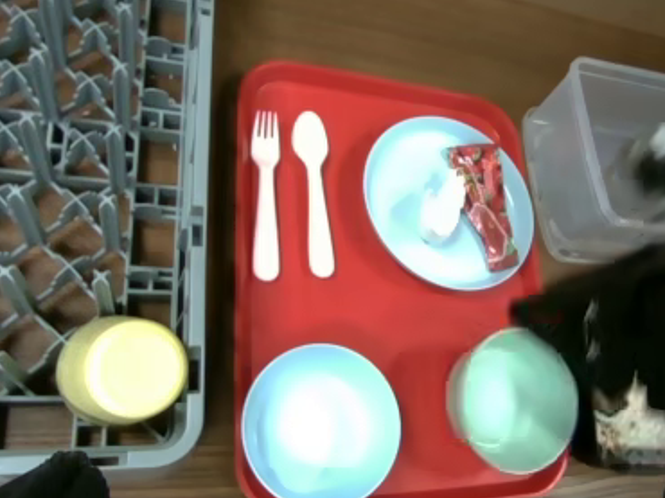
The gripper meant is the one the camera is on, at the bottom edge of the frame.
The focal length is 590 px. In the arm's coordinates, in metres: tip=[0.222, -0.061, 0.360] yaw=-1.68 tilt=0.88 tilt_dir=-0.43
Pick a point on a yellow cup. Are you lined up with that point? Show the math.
Yellow cup: pixel (123, 367)
Where the gripper would land if lowered vertically: (200, 492)
Error right in the image ≈ -0.058 m
Error up in the image ≈ 0.065 m
Image right, in the arm's axes = (cos(yaw), sin(yaw)) = (cos(-1.68), sin(-1.68)) = (-0.109, -0.994)
Image up, in the arm's axes = (-sin(yaw), cos(yaw)) = (0.994, -0.109)
Move = error right * image right + error up * image up = -0.058 * (-0.109, -0.994) + 0.065 * (0.994, -0.109) = (0.071, 0.051) m
Goal = tip + move = (0.222, -0.061) + (0.071, 0.051) = (0.293, -0.010) m
Distance to move = sqrt(0.071^2 + 0.051^2) = 0.087 m
Lined up (within 0.02 m)? 0.087 >= 0.02, so no
